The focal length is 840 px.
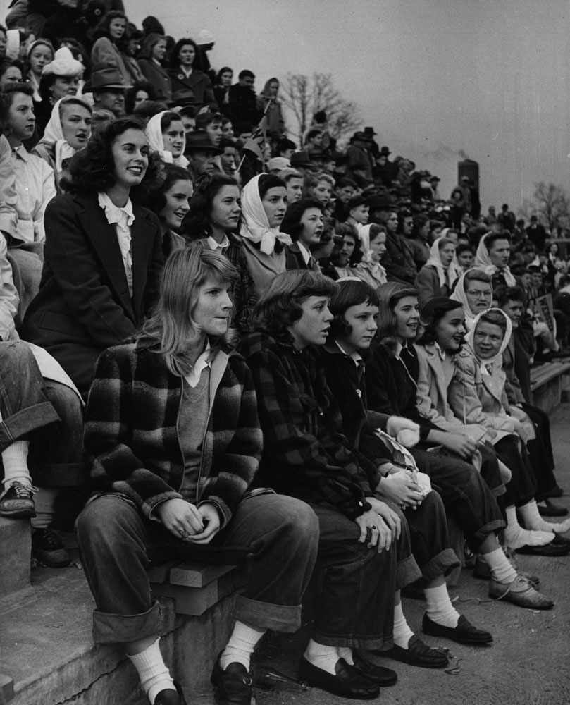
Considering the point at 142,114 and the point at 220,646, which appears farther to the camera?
the point at 142,114

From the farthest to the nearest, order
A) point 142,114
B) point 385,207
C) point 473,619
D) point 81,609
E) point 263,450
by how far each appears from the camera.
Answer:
point 385,207, point 142,114, point 473,619, point 263,450, point 81,609

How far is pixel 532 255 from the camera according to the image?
1852 centimetres

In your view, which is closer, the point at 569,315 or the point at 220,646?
the point at 220,646

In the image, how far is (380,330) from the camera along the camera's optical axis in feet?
16.7

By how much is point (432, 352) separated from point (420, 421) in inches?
22.8

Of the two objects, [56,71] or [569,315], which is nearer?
[56,71]

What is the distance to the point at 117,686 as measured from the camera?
2773 millimetres

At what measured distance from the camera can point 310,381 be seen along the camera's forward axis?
3789mm

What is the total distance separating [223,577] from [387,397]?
1.81m

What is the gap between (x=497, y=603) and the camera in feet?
14.7

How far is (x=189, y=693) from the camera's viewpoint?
311cm

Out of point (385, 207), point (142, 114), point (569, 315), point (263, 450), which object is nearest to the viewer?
point (263, 450)

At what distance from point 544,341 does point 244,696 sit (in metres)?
10.4

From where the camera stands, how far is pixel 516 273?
12609 millimetres

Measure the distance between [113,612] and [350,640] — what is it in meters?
1.08

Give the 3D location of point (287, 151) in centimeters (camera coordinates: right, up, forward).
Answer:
(3, 328, 1374)

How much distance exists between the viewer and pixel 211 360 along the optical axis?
125 inches

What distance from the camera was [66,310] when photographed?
3.69m

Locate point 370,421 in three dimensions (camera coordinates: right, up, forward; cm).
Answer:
(45, -37, 444)

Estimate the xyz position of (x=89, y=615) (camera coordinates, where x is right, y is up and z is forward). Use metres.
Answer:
(-0.67, -0.90, 2.86)

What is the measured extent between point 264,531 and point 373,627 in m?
0.72

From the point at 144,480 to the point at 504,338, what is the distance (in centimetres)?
387
